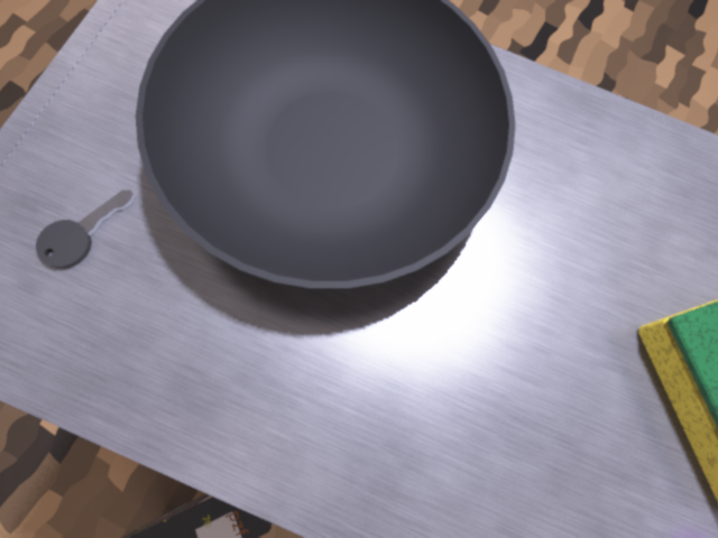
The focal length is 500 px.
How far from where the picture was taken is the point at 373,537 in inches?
8.61

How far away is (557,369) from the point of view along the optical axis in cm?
24.1

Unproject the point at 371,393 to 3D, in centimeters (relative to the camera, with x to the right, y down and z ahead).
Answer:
(0.6, 5.9, 23.6)

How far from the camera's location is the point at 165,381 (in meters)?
0.235

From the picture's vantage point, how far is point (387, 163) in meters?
0.265

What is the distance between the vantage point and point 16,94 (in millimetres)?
997

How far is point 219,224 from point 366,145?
89mm

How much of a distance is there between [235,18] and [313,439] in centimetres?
21.2

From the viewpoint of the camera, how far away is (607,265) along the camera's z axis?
25.7cm

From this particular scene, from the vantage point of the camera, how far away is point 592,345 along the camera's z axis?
9.64 inches

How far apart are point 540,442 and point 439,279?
3.57 inches

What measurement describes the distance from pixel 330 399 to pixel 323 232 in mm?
81

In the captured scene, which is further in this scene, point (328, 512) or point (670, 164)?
point (670, 164)

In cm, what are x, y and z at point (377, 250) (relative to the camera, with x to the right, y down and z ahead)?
(0.9, -0.9, 23.9)

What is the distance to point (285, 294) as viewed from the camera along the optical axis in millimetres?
248

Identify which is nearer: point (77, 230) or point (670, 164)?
point (77, 230)

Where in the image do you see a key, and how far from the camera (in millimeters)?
(76, 234), 249 millimeters

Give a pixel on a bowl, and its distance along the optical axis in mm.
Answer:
(325, 133), 269 mm

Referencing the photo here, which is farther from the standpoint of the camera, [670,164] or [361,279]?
[670,164]
